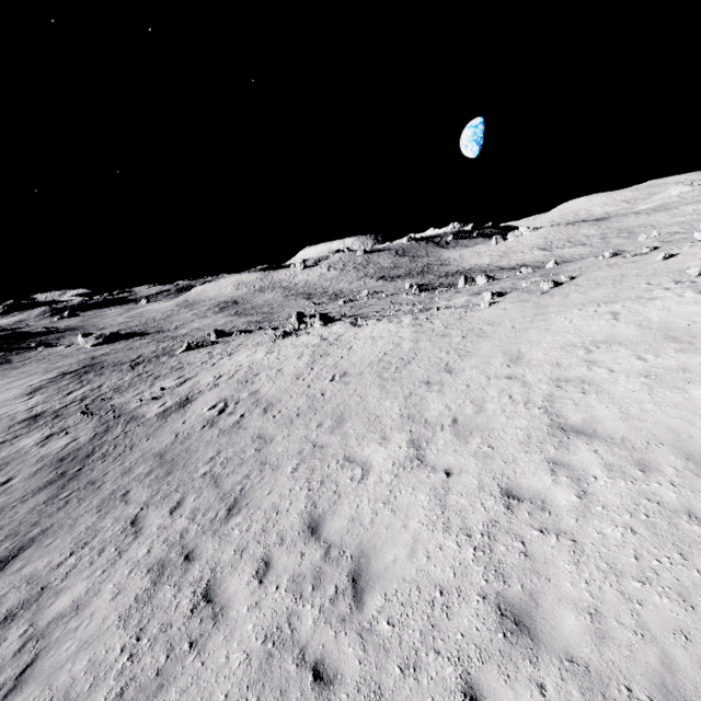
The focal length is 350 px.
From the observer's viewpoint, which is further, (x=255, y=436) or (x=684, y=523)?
(x=255, y=436)

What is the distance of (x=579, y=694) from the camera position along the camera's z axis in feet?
12.3

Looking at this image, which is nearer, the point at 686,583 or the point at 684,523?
the point at 686,583

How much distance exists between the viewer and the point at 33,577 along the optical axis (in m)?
8.10

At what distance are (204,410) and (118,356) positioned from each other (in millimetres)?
36926

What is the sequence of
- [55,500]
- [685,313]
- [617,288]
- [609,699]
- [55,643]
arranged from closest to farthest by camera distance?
1. [609,699]
2. [55,643]
3. [685,313]
4. [55,500]
5. [617,288]

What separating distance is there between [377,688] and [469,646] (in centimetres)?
127

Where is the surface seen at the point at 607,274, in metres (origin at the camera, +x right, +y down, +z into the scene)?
(11.01, -3.26, 15.02)

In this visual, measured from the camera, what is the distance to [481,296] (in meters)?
20.6

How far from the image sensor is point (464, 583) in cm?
525

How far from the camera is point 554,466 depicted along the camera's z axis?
6.70m

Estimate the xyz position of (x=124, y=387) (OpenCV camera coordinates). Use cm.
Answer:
(-1758, 285, 2725)

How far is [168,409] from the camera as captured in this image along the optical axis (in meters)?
18.1

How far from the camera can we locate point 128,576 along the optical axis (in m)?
7.41

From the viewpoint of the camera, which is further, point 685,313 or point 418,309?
point 418,309

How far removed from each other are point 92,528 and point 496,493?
33.9ft

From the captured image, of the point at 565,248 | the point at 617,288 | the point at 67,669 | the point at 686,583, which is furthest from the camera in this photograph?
the point at 565,248

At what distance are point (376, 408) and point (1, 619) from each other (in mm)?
9753

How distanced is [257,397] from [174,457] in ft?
15.0

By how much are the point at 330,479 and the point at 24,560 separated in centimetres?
794

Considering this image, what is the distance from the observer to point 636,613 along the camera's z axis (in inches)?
166

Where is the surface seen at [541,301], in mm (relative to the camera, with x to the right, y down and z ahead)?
(8273, -2110, 15172)

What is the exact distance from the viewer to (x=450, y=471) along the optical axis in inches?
297
